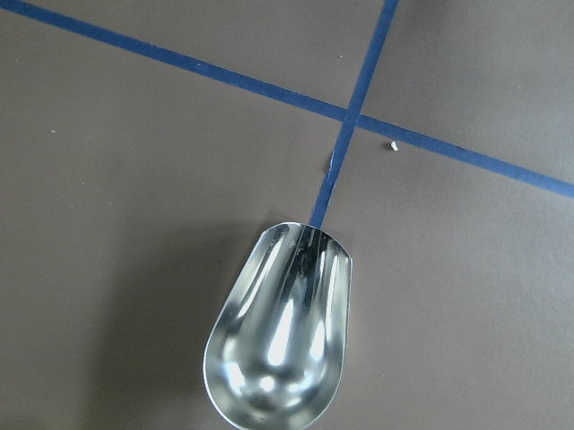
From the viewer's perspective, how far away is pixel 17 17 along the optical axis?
314 millimetres

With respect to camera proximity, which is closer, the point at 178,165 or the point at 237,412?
the point at 237,412

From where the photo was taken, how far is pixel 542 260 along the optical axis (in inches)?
13.04

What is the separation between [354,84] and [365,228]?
11.3 centimetres

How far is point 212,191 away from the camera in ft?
1.06

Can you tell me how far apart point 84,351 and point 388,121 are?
0.987 ft

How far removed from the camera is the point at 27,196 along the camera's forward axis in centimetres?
32.2

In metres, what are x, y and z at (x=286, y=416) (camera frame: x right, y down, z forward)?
(-0.001, 0.148, 0.303)

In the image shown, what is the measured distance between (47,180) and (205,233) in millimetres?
129

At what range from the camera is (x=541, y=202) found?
12.93 inches

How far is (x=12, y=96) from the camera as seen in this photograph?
317mm

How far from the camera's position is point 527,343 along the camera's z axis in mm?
335

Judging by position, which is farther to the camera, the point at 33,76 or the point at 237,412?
the point at 33,76

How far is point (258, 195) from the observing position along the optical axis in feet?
1.06

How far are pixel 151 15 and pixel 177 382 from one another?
0.29m

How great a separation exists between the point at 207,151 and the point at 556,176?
0.904ft

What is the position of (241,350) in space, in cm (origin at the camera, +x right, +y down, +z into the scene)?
(-3.4, 10.1, 30.4)

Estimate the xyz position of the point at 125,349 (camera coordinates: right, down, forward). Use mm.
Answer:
(-129, 108, 329)

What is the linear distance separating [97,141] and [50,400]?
0.21 metres

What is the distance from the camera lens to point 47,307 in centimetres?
32.6
